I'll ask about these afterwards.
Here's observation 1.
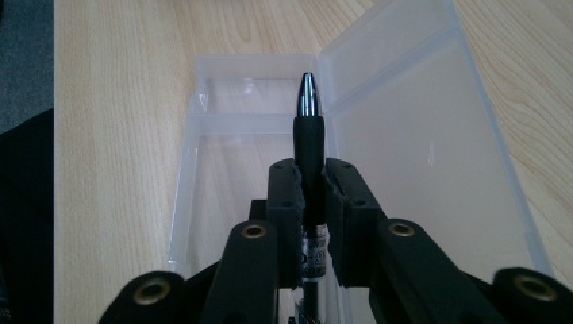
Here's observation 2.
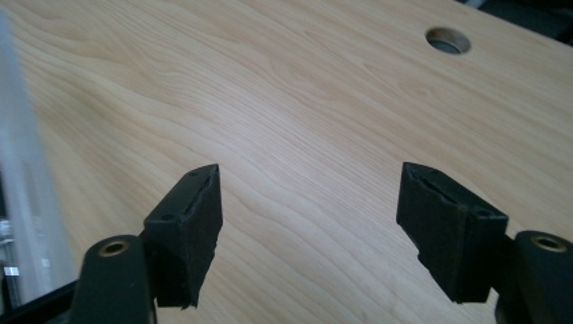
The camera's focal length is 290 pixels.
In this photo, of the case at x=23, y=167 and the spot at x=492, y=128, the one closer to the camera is the case at x=23, y=167.
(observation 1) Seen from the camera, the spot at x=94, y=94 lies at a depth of 0.180 m.
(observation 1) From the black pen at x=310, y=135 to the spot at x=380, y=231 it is 0.040 m.
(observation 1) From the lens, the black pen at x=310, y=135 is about 0.098 m away.
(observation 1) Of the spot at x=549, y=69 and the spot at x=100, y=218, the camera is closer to the spot at x=100, y=218.
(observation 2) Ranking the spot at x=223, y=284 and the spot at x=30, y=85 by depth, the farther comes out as the spot at x=30, y=85.
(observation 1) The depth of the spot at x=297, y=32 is 0.207 m.
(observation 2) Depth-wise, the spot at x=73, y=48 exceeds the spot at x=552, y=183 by 0.053 m.
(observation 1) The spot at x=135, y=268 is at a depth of 0.141 m.
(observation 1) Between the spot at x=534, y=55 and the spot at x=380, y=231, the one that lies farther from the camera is the spot at x=534, y=55.
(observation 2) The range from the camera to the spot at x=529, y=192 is 0.224 m.
